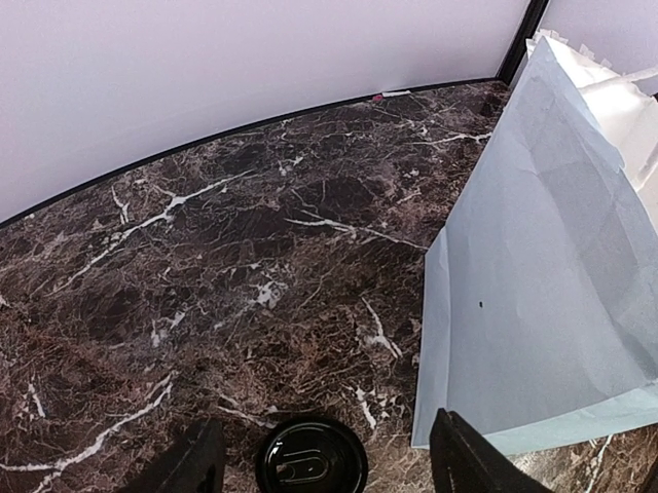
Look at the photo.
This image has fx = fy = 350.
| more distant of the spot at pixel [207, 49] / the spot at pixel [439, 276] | spot at pixel [207, 49] |
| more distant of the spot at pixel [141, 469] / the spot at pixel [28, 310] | spot at pixel [28, 310] |
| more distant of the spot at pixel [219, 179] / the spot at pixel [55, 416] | spot at pixel [219, 179] |
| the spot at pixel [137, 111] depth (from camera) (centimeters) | 38.9 |
